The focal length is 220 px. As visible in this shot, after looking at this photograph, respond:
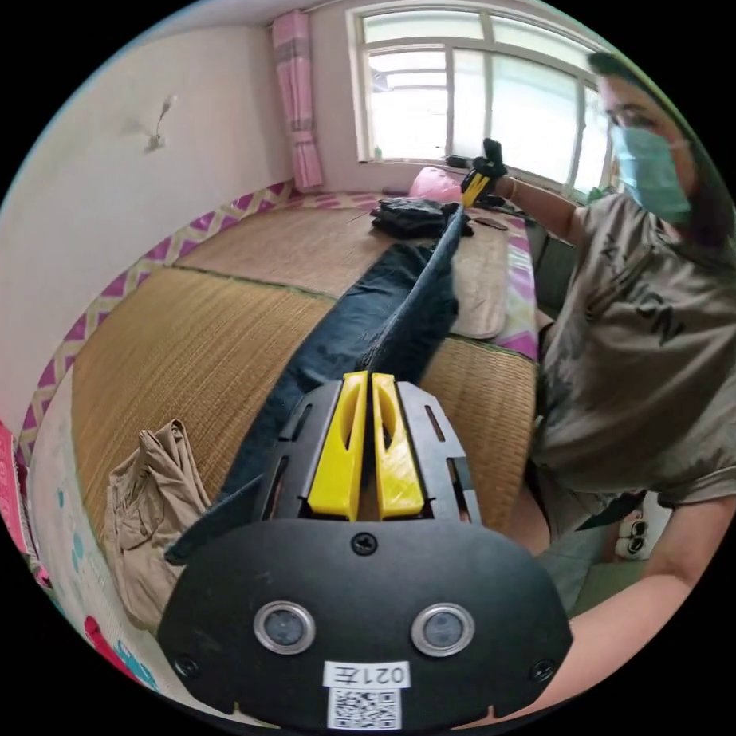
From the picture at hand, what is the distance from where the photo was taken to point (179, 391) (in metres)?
0.403

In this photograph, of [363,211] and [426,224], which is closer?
[426,224]

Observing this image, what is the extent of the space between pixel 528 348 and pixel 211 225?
1.948 metres

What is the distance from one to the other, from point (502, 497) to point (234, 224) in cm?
201.9

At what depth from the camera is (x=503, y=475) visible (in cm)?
26.3

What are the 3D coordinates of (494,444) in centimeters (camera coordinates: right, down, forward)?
(18.8, 11.3, 29.2)

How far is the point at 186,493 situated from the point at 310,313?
439 millimetres

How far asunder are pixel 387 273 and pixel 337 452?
0.606 metres

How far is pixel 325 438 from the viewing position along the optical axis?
0.083 m

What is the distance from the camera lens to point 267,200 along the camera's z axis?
1.490 m

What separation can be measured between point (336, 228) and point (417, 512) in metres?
1.102

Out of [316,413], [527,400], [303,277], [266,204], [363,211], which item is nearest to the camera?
[316,413]

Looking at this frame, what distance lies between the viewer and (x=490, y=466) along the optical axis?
0.274 meters

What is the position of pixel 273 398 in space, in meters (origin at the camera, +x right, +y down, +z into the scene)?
(-0.164, 0.052, 0.370)

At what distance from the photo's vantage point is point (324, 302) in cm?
53.7

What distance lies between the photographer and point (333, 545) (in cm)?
4.5

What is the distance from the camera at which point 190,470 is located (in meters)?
0.285

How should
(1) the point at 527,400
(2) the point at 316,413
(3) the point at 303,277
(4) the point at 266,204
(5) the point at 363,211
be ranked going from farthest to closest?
(4) the point at 266,204 > (5) the point at 363,211 > (3) the point at 303,277 > (1) the point at 527,400 > (2) the point at 316,413

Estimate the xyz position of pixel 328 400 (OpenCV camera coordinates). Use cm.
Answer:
(-1.8, 1.5, 10.0)

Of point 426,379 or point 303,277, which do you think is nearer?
point 426,379

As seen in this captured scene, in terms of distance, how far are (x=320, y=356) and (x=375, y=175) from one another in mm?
1743

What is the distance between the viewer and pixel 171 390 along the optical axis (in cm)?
40.5

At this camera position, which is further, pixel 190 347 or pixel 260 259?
pixel 260 259
